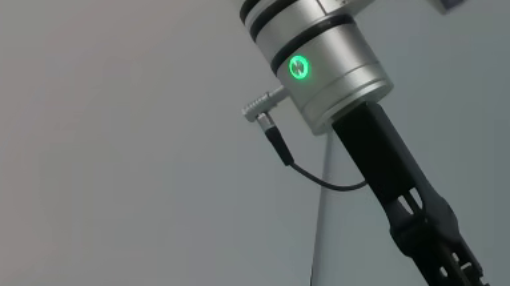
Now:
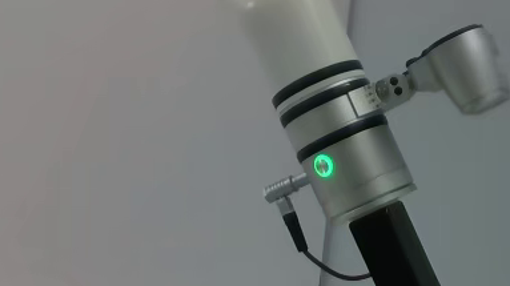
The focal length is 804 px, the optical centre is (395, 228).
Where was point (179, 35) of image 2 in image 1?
[168, 29]
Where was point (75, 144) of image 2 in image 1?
[64, 139]
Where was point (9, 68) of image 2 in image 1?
out of view
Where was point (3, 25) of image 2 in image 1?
out of view
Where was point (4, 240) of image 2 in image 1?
out of view
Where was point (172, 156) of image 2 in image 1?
[162, 151]
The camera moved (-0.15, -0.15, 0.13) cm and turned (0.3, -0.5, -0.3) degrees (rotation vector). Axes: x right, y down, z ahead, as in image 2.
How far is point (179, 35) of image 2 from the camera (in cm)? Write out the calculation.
In image 1: (168, 29)
Lens distortion: small
Without the rotation = (168, 29) rotated by (-0.3, 0.5, 0.3) degrees = (177, 33)
Disparity in x = 177 - 179 = -2 px, too small to triangulate
Depth by eye ≈ 76.8 cm
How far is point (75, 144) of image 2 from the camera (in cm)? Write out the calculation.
In image 1: (64, 139)
Lens distortion: small
Without the rotation = (64, 139) rotated by (-0.3, 0.5, 0.3) degrees = (73, 142)
Disparity in x = 73 - 75 = -2 px, too small to triangulate
Depth by eye ≈ 72.7 cm
